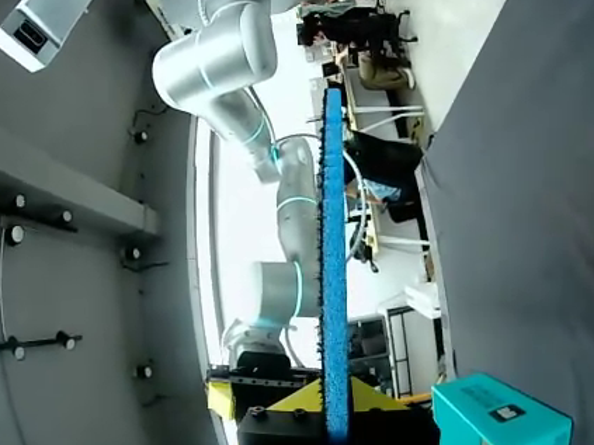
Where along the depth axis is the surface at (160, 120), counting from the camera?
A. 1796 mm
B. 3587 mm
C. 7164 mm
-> B
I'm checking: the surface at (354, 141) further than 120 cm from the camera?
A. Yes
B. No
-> A
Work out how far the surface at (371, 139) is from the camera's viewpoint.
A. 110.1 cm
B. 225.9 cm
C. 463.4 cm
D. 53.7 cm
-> B
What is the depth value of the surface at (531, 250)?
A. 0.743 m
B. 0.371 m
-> B
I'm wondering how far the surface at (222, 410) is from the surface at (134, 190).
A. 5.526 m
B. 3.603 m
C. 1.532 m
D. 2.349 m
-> B
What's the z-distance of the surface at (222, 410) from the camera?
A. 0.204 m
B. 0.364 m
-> A
